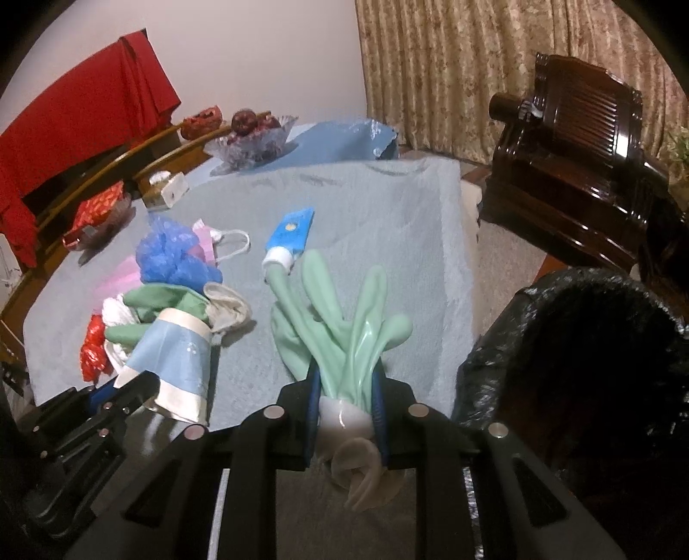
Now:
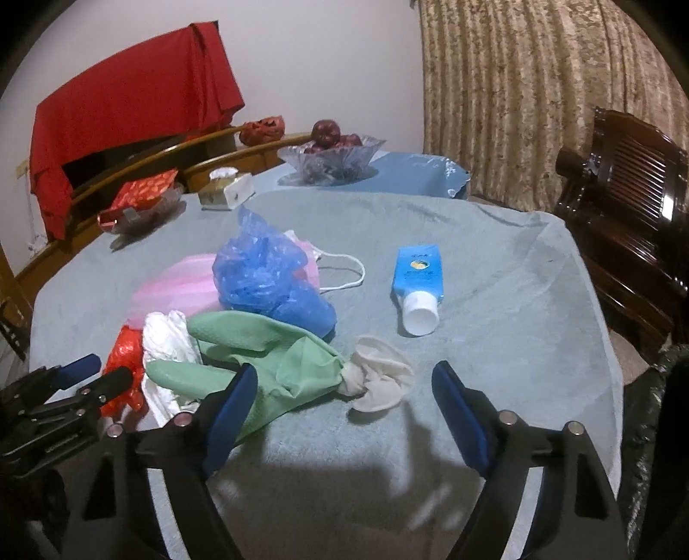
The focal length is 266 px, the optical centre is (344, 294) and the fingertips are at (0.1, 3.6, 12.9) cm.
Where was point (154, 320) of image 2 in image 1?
[108, 303]
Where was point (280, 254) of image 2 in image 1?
[177, 241]
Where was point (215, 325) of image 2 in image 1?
[138, 296]
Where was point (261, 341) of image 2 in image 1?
[165, 300]
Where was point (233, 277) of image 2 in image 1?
[145, 264]
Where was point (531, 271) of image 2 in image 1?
[399, 213]
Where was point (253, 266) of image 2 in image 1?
[156, 254]
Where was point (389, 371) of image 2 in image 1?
[231, 305]
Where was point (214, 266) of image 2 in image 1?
[136, 259]
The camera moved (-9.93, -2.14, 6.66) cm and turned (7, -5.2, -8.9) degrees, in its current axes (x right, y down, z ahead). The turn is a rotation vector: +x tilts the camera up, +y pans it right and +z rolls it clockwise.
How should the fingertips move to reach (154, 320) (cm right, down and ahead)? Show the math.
In image 1: (108, 303)
Lens distortion: too large to triangulate
Estimated depth ≈ 15.3 cm
Right of the camera ≈ -13.6 cm
Down from the camera ≈ 1.9 cm
From the fingertips = (right, down, depth) − fingertips = (-13.6, 1.9, 15.3) − (0.1, 3.6, 12.9) = (-13.7, -1.7, 2.4) cm
Would the fingertips close on that exact spot? no
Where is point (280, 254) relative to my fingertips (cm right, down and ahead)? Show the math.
In image 1: (177, 241)
Lens distortion: too large to triangulate
Estimated depth ≈ 18.7 cm
Right of the camera = (x − centre x) × depth ÷ focal length = (280 − 344) × 18.7 ÷ 266 = -4.5 cm
Down from the camera = (y − centre y) × depth ÷ focal length = (254 − 294) × 18.7 ÷ 266 = -2.8 cm
From the fingertips = (right, down, depth) − fingertips = (-4.5, -2.8, 18.7) − (0.1, 3.6, 12.9) = (-4.6, -6.4, 5.8) cm
Would the fingertips close on that exact spot? no
